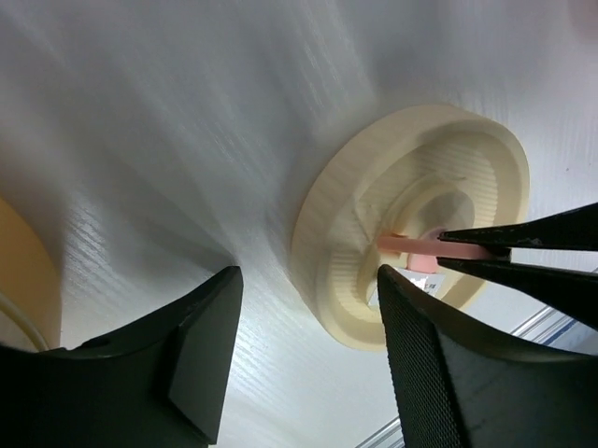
### How much do the fingers need to go left or right to get in line with the round cream plastic lid at (428, 168) (cm)?
4.8 centimetres right.

### With 6 centimetres more along my pointing direction, would I still be short of the round cream plastic lid at (428, 168)?
No.

